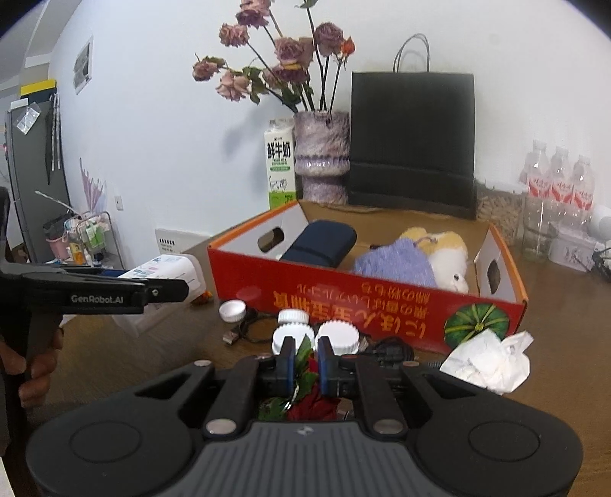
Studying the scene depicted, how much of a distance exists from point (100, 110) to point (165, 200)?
84.9 cm

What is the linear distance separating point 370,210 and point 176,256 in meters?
0.306

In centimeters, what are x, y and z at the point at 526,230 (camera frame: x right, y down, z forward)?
(41.3, -8.6, 41.0)

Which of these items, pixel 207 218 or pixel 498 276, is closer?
pixel 498 276

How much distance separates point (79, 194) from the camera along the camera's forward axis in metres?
1.615

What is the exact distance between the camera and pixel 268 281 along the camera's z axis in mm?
285

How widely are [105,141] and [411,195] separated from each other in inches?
62.72

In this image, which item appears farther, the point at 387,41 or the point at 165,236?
the point at 165,236

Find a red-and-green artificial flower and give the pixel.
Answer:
(307,398)

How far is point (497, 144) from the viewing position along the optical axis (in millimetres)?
465

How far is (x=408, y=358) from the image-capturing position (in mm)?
208

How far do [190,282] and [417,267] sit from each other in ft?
0.761

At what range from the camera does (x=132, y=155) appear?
108.3 centimetres

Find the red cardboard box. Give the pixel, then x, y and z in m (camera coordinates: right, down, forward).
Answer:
(363,306), at (0.051, 0.027, 0.248)

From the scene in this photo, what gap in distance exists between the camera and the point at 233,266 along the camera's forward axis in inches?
11.73

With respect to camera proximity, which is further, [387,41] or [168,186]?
[168,186]

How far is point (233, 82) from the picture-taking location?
468 millimetres

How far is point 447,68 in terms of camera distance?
0.438 meters

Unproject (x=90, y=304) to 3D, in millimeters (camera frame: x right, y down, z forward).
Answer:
(-125, 17, 130)
